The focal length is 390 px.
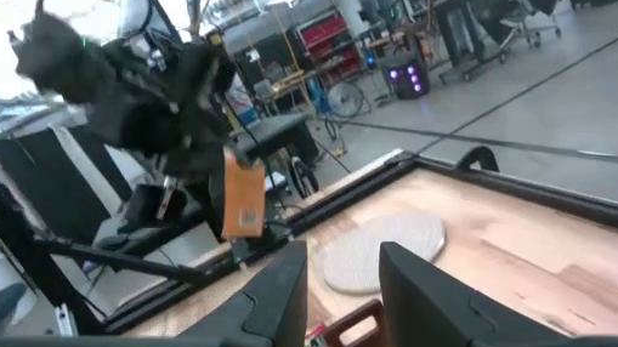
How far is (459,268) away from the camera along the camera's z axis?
0.488 meters

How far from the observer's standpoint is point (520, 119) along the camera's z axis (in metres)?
3.174

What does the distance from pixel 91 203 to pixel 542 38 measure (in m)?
5.862

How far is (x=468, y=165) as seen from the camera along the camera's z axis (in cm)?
69.4

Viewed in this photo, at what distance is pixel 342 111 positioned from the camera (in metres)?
5.266

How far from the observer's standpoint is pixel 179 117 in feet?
1.235

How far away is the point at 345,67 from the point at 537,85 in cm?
220.6

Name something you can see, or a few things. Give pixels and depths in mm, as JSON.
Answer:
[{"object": "round grey-white disc", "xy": [356, 252], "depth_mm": 619}]

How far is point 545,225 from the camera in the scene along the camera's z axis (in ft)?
1.611

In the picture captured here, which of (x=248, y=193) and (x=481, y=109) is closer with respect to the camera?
(x=248, y=193)

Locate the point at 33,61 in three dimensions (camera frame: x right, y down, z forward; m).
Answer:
(-0.241, -0.098, 0.343)

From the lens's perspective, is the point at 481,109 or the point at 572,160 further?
the point at 481,109

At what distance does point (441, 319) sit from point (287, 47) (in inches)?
200.60

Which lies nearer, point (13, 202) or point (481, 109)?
point (13, 202)

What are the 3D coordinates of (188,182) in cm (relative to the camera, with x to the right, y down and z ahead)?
(-12.1, 0.9, 39.7)

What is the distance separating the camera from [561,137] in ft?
8.583

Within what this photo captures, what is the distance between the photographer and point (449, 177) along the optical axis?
0.727m

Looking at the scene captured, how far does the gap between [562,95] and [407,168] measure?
309.2 cm
